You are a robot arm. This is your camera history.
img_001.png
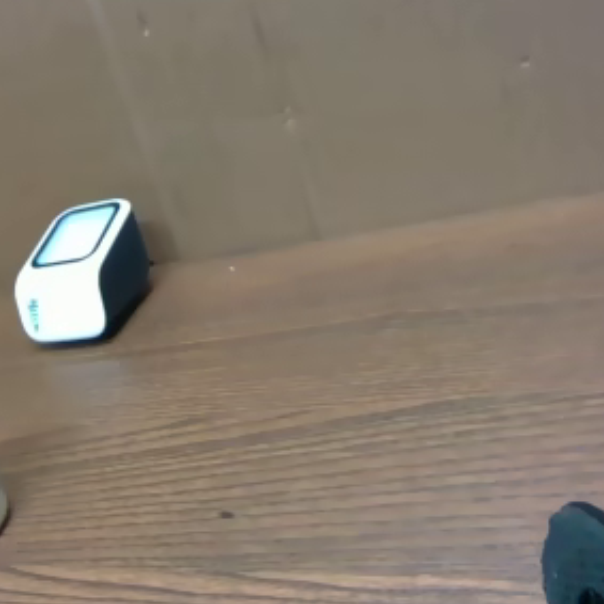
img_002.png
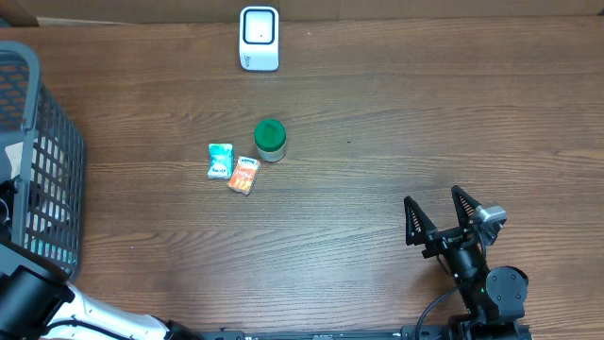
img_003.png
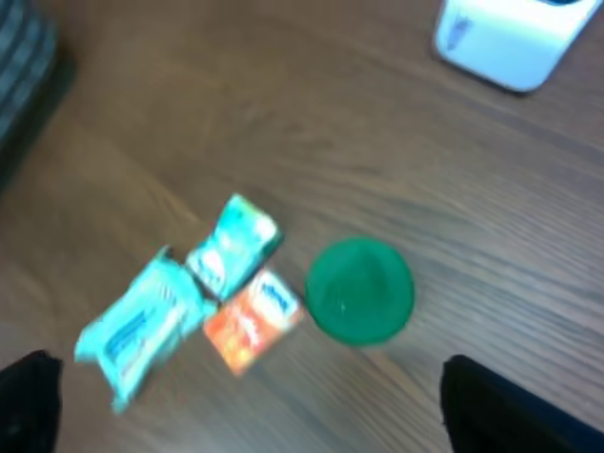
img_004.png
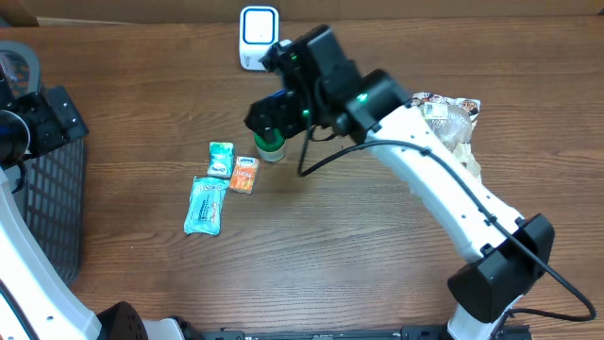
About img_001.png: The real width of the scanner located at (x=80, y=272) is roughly 0.127 m.
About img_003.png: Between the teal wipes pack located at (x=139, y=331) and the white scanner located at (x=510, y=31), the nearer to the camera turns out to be the white scanner.
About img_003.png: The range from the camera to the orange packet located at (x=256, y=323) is 0.314 m.
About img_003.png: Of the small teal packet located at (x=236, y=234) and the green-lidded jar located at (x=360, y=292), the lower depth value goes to the green-lidded jar.
